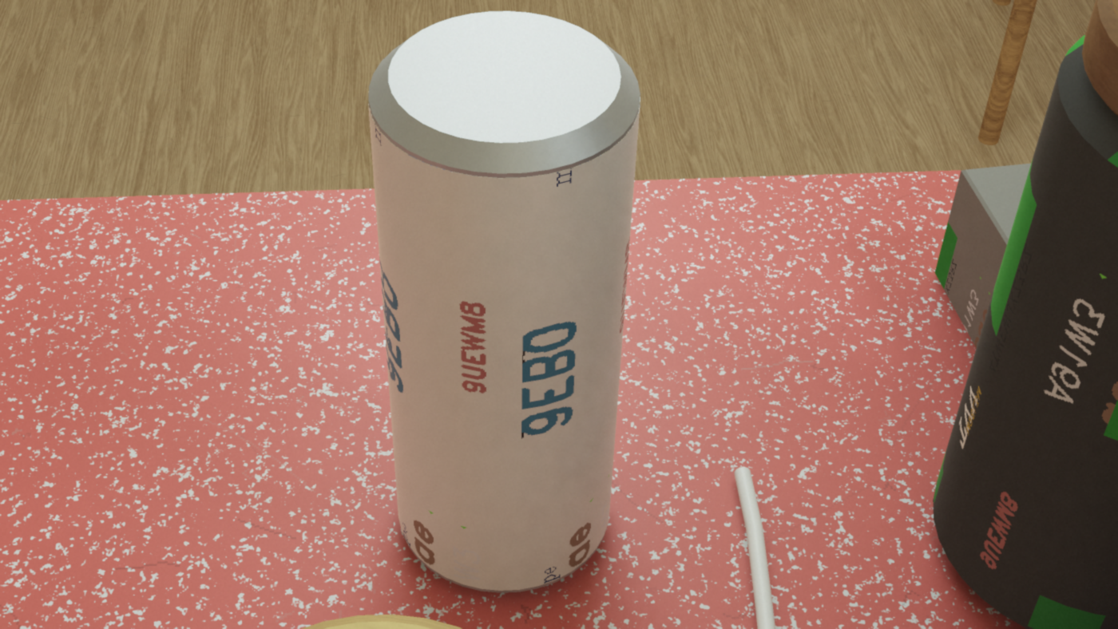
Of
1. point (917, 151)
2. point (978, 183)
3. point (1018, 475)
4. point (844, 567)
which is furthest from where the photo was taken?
point (917, 151)

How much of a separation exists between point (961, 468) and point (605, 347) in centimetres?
9.6

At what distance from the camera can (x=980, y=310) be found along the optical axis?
1.404 ft

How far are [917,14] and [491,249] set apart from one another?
217.8 cm

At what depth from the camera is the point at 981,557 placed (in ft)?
1.169

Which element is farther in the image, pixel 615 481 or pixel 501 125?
pixel 615 481

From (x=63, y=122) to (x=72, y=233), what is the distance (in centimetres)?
172.2

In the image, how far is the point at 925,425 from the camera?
41.2 cm

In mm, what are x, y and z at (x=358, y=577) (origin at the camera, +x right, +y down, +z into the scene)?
(-49, 64, 370)

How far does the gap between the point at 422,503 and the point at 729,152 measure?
5.774ft

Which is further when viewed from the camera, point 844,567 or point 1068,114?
point 844,567

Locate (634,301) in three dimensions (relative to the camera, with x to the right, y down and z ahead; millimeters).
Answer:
(22, -4, 445)

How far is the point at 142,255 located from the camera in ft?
1.492

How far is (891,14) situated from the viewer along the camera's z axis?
2341 mm

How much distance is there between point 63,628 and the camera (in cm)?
35.7

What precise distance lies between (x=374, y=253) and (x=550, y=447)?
147mm

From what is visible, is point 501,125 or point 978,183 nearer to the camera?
point 501,125

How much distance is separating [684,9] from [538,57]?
209.2 cm

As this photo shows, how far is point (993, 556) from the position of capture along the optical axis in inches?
13.88

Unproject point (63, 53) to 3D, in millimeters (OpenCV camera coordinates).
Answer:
(-720, -379, 2205)

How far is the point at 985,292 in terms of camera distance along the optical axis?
423 millimetres

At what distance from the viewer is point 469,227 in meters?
0.286

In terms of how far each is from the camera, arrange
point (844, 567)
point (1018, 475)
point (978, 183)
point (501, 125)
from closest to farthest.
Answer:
point (501, 125) → point (1018, 475) → point (844, 567) → point (978, 183)
